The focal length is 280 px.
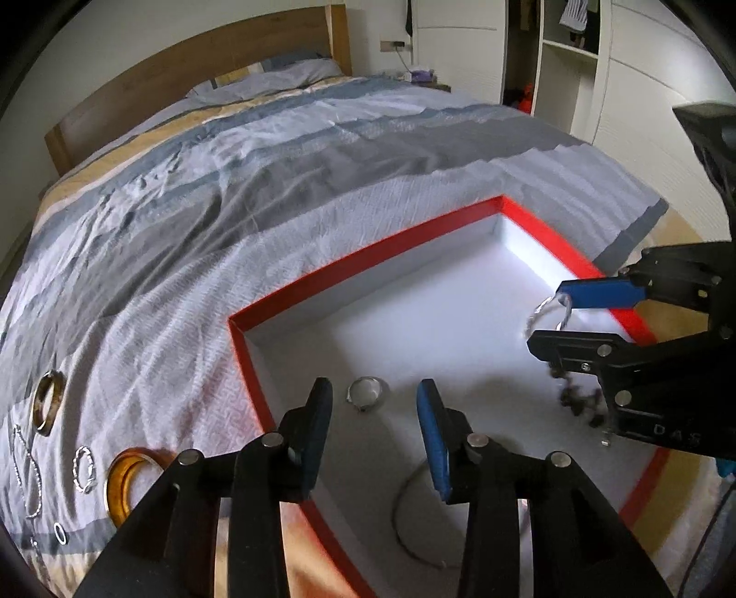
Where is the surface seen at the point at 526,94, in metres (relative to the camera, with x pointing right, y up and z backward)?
(0.827, 1.184, -1.026)

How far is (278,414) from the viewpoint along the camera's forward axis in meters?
0.13

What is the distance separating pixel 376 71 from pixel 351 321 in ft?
6.26

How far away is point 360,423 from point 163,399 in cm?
13.2

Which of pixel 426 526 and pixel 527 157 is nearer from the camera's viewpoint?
pixel 426 526

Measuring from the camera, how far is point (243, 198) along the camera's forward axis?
27.9cm

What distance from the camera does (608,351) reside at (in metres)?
0.09

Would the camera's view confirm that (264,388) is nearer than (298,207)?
Yes

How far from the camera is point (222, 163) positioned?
1.244ft

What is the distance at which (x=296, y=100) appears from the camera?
69.4cm

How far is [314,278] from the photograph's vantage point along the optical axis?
151mm

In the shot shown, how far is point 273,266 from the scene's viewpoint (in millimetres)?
207

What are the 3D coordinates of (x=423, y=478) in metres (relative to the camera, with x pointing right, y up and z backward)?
(0.024, -0.081, -0.120)

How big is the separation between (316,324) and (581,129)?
1949mm

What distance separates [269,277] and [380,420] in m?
0.13

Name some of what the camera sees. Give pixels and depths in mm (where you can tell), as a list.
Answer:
- red-rimmed box (368, 248): 158 mm
- silver chain (27, 474)
- thin silver bangle (405, 514)
- twisted silver ring (83, 468)
- bracelet (579, 400)
- small ring (60, 533)

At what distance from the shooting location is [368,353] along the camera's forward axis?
0.527ft

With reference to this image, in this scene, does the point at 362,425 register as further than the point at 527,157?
No
